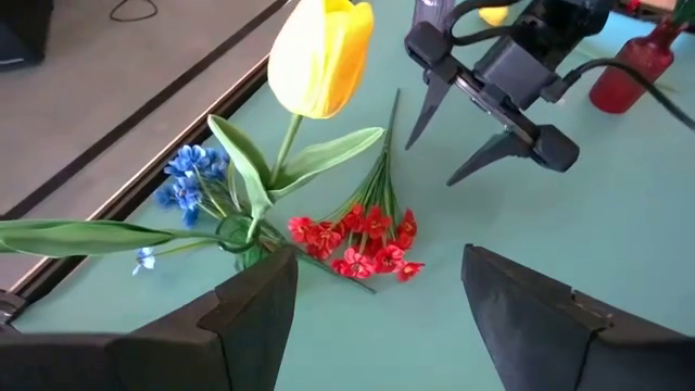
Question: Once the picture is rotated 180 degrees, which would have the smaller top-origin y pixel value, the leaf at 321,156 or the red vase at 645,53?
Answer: The leaf

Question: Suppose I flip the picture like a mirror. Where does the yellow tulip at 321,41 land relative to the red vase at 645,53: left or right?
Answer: Right

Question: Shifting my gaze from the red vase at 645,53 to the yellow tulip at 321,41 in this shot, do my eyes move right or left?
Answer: Left

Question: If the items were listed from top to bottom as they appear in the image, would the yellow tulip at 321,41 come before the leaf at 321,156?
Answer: Yes

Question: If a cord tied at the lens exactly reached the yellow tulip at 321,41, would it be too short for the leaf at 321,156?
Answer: Yes

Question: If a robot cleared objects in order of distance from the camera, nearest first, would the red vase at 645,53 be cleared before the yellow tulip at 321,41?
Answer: No

